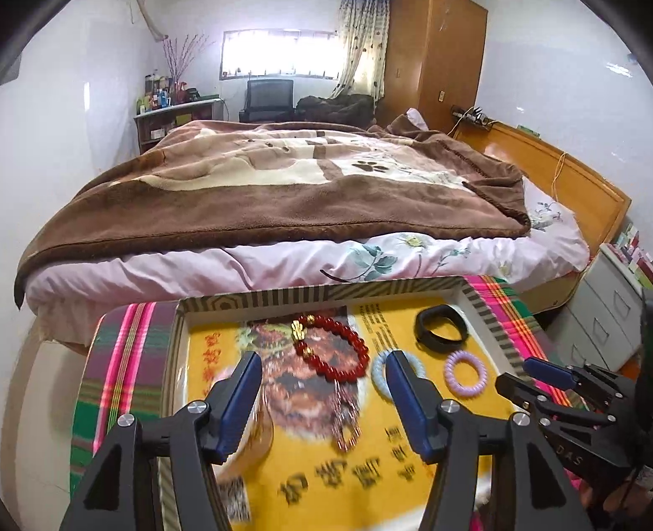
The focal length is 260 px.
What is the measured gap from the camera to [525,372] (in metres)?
0.187

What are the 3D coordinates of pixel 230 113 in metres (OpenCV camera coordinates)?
(-0.891, -1.457, 2.018)

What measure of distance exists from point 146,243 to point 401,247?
0.470 m

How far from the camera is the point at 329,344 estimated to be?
23.4 cm

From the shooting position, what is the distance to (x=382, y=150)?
3.881 feet

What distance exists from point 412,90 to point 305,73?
3.497 ft

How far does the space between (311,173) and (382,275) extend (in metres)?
0.434

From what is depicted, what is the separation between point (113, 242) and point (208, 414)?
456mm

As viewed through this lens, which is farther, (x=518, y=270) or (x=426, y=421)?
(x=518, y=270)

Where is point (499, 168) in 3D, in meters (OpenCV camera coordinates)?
(0.860, -0.505, 1.015)

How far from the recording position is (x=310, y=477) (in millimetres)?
138

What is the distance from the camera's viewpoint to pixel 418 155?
4.186ft

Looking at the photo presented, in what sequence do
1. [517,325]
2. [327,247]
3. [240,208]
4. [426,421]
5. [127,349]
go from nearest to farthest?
[426,421], [127,349], [517,325], [327,247], [240,208]

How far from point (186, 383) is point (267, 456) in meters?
0.096

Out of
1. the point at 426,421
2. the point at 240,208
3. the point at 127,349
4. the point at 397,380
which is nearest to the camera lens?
the point at 426,421

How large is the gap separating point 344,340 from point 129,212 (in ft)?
1.717

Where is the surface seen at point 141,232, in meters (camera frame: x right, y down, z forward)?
(-0.344, -0.069, 0.389)

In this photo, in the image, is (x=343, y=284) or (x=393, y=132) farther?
(x=393, y=132)

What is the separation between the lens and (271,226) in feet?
1.512

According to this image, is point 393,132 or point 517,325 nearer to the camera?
point 517,325

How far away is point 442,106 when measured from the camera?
5.185ft

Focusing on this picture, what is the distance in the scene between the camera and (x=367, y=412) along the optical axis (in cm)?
18.3

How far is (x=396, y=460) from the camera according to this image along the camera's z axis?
0.494ft
